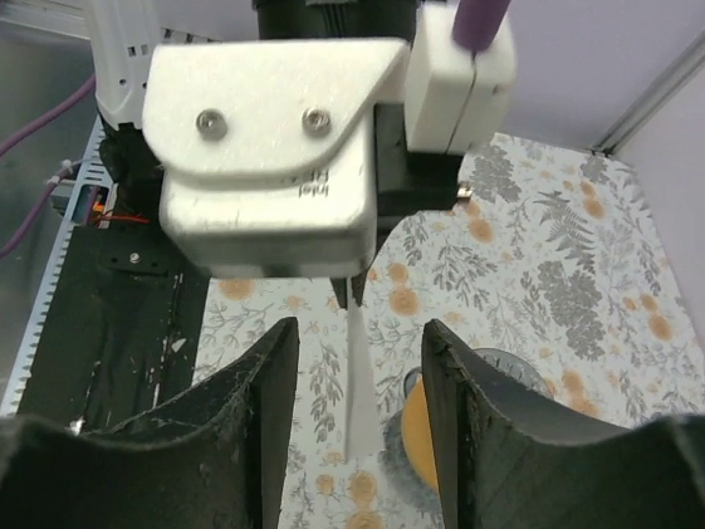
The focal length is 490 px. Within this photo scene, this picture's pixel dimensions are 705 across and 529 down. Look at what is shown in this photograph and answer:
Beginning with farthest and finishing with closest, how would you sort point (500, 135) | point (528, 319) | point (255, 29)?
point (500, 135), point (255, 29), point (528, 319)

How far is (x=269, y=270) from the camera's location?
10.9 cm

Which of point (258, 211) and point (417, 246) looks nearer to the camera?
point (258, 211)

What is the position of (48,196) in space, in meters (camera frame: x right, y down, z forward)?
(-0.333, -0.074, 0.546)

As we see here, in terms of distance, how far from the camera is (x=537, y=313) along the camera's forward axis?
0.657 meters

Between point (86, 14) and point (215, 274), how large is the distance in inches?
15.10

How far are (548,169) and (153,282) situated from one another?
25.23 inches

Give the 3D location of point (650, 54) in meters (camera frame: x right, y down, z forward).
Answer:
(0.481, -0.339, 0.780)

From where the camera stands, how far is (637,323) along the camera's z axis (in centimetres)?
69.9

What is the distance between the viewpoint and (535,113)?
886 millimetres

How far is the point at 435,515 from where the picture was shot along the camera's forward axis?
48.9 cm

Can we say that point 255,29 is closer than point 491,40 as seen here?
No

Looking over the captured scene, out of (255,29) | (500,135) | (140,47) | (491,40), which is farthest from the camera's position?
(500,135)

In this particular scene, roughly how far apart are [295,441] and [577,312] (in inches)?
16.97

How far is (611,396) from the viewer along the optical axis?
24.44 inches

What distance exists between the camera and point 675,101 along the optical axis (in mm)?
815

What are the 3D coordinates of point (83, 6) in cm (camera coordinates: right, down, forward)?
(-20.8, -19.9, 38.7)

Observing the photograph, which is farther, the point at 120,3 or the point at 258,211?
the point at 120,3

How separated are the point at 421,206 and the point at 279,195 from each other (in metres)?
0.029

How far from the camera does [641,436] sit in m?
0.038

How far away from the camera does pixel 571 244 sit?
0.744 meters

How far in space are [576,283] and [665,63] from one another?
1.361 ft
